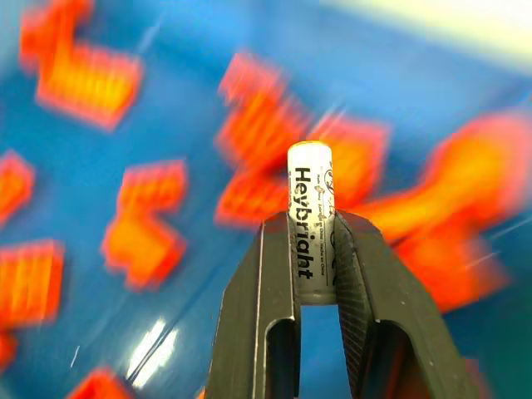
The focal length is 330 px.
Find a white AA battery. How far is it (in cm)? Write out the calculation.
Position in the image: (311, 204)
Edges: (310, 141), (313, 304)
Span in pixels = √((313 − 310)² + (304 − 141)²) = 163 px
Real span ≈ 4.7 cm
Distance = focal length × real span ÷ span in pixels = 330 × 4.7 ÷ 163 = 9.5 cm
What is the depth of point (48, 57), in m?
0.226
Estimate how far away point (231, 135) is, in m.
0.193
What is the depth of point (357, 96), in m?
0.189
